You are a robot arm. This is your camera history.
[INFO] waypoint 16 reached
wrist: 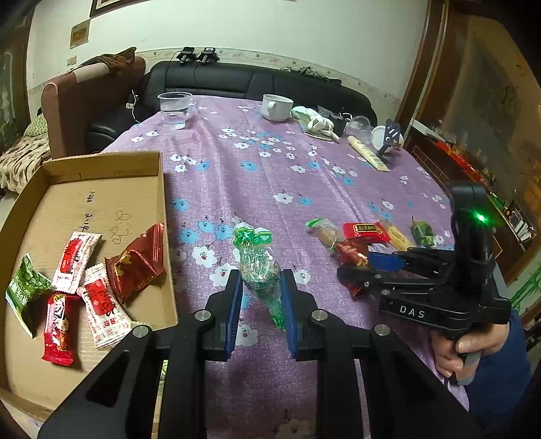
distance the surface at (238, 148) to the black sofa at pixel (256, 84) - 121.8 centimetres
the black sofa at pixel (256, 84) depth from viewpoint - 125.1 centimetres
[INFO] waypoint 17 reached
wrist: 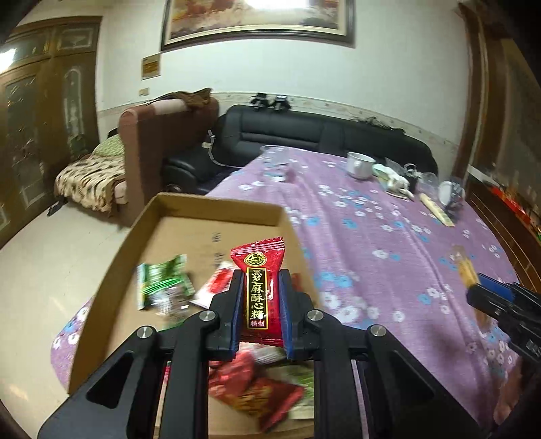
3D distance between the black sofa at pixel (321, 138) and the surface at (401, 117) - 81.4 centimetres
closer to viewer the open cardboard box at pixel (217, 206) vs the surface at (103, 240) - the open cardboard box at pixel (217, 206)
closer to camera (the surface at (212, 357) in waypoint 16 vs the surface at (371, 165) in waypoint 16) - the surface at (212, 357) in waypoint 16
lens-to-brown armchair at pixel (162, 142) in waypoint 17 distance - 119.7 centimetres
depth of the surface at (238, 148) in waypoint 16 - 36.3 centimetres
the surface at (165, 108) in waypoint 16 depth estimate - 36.1 centimetres
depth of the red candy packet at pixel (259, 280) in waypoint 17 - 10.9 centimetres
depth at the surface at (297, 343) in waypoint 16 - 6.7 centimetres
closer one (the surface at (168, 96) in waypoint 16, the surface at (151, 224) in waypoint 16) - the surface at (151, 224) in waypoint 16
